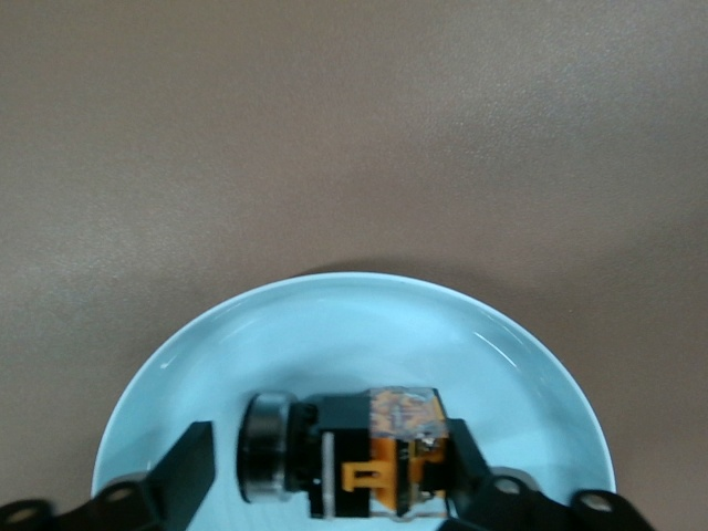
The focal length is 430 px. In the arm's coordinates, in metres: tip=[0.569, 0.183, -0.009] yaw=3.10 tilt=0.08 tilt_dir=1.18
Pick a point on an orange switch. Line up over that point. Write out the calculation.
Orange switch: at (354, 454)
Going straight down, the gripper lands at: (330, 432)
Gap right in the image ≈ 0.011 m
Gap up in the image ≈ 0.010 m, ignoring height (the point only appears below the landing spot because of the viewpoint)
Image right, in the arm's axes = (cos(yaw), sin(yaw)) = (cos(3.10), sin(3.10)) = (-0.999, 0.042)
Image up, in the arm's axes = (-sin(yaw), cos(yaw)) = (-0.042, -0.999)
Move = gap right · image right + gap up · image up = 0.011 · (-0.999, 0.042) + 0.010 · (-0.042, -0.999) = (-0.011, -0.010) m
New position = tip + move = (0.569, 0.183) + (-0.011, -0.010) = (0.558, 0.173) m
Length of the move = √((-0.011)² + (-0.010)²) = 0.015 m
Lined up to begin with (within 0.02 m)? 0.015 < 0.02, so yes
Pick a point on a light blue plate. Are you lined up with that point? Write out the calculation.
Light blue plate: at (365, 333)
Going straight down, the gripper lands at: (330, 432)
Gap right in the image ≈ 0.013 m
Gap up in the image ≈ 0.039 m
Image right, in the arm's axes = (cos(yaw), sin(yaw)) = (cos(3.10), sin(3.10)) = (-0.999, 0.042)
Image up, in the arm's axes = (-sin(yaw), cos(yaw)) = (-0.042, -0.999)
Move = gap right · image right + gap up · image up = 0.013 · (-0.999, 0.042) + 0.039 · (-0.042, -0.999) = (-0.015, -0.038) m
New position = tip + move = (0.569, 0.183) + (-0.015, -0.038) = (0.554, 0.145) m
Length of the move = √((-0.015)² + (-0.038)²) = 0.041 m
Lined up (within 0.02 m)? 0.041 ≥ 0.02, so no
